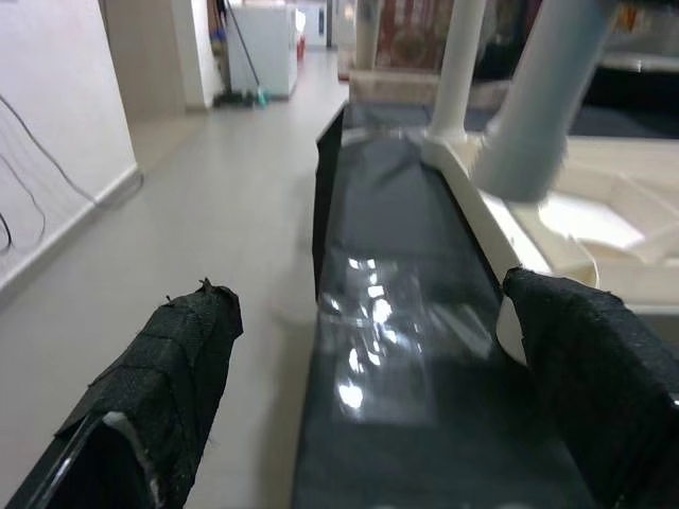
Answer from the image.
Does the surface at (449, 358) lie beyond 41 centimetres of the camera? No.
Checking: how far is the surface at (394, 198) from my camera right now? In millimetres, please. 464 millimetres.
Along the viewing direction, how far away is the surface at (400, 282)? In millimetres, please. 334 millimetres.
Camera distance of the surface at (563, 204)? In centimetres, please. 45.5 centimetres.
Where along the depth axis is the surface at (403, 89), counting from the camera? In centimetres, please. 109.9 centimetres.
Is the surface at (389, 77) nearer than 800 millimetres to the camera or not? No.
